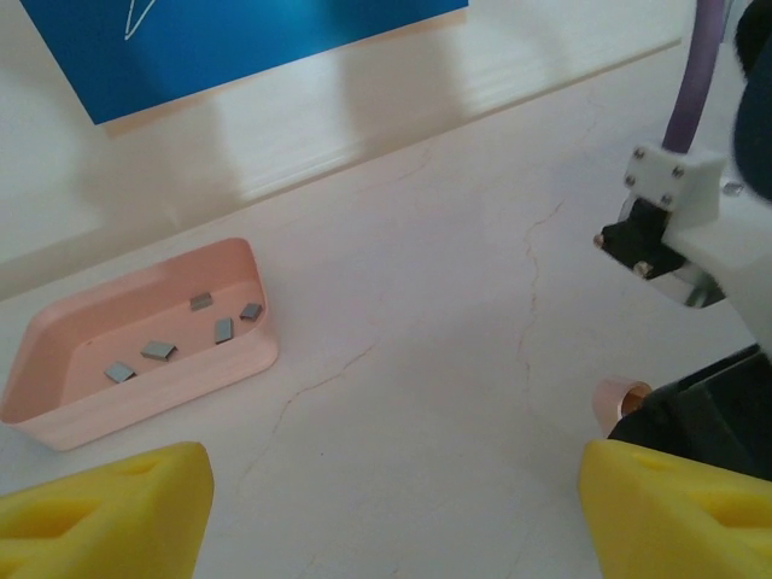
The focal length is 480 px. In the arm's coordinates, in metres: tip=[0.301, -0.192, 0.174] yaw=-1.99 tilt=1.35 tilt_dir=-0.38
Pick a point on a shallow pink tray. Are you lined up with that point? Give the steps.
Shallow pink tray: at (65, 413)
Where the gripper would land if lowered vertically: below the picture
Offset right in the picture ≈ -0.226 m
Offset up in the picture ≈ 0.128 m
Picture right, in the arm's axes = (cos(yaw), sin(yaw)) = (cos(-1.99), sin(-1.99)) = (-0.407, -0.913)
Picture up, in the arm's axes = (-sin(yaw), cos(yaw)) = (0.913, -0.407)
Move = offset right × picture right + offset up × picture up = -0.226 × (-0.407, -0.913) + 0.128 × (0.913, -0.407) = (0.209, 0.154) m
Goal = tip + move = (0.301, -0.192) + (0.209, 0.154) = (0.510, -0.038) m
Length of the move = √(0.209² + 0.154²) = 0.260 m
Lined up (within 0.02 m)? 0.260 ≥ 0.02, so no
